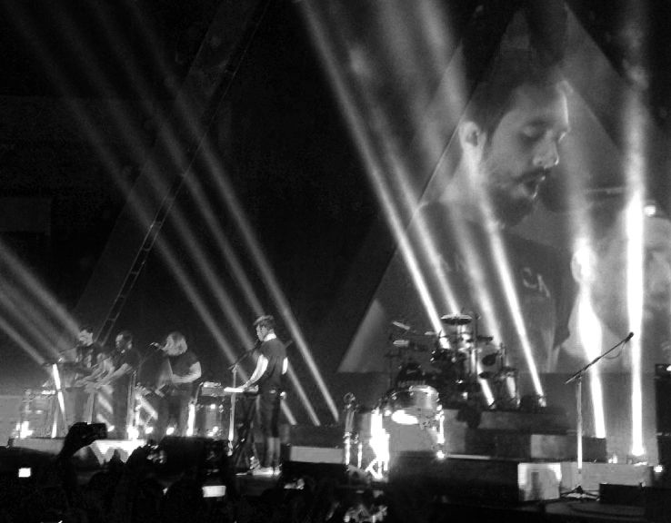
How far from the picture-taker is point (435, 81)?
37.8 ft

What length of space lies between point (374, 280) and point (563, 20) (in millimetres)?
4703

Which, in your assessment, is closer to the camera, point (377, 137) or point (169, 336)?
point (169, 336)

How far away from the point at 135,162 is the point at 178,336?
12.9ft

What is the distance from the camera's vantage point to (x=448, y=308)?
1103cm

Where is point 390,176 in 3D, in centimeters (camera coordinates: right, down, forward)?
(86, -133, 1157)

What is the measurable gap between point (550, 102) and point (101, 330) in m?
7.72

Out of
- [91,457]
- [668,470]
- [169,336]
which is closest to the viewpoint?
[668,470]

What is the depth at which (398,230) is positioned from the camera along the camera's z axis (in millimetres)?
11391

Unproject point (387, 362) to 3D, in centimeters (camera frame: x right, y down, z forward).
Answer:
(79, 154, 1121)

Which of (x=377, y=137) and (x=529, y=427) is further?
(x=377, y=137)

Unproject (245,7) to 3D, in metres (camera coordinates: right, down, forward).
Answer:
(-1.42, -4.02, 11.68)

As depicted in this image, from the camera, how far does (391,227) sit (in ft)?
37.5

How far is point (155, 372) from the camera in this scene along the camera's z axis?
30.9 feet

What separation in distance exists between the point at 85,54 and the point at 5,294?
4.02 m

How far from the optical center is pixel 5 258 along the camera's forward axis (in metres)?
11.7

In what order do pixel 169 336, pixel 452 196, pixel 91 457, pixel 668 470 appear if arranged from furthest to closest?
pixel 452 196, pixel 169 336, pixel 91 457, pixel 668 470

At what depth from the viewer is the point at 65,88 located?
12.0m

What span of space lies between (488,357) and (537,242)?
1.86 metres

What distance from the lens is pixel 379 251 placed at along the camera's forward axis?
11469 millimetres

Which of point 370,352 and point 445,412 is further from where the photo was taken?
point 370,352

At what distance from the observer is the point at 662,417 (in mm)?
6094

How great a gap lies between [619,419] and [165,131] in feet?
26.3
